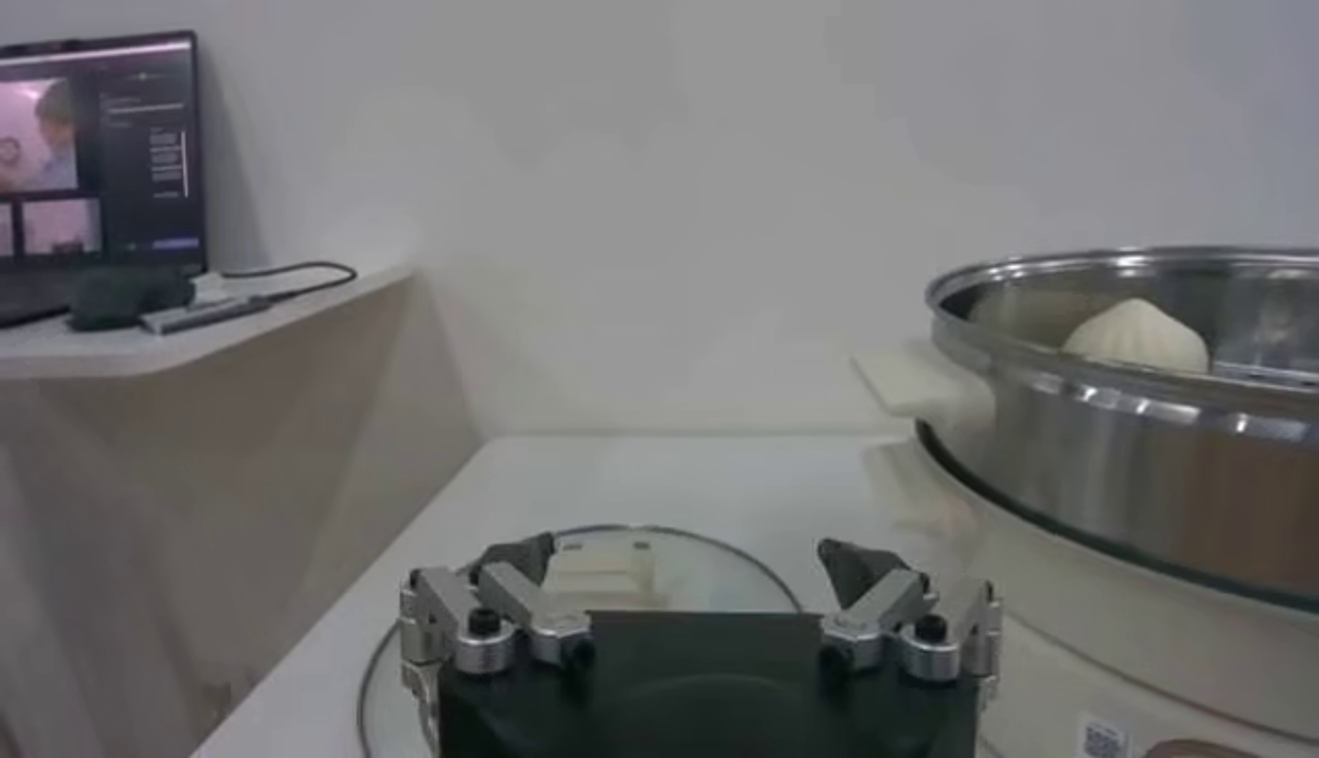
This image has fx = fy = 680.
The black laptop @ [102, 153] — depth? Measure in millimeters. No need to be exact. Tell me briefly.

That's 739 mm.

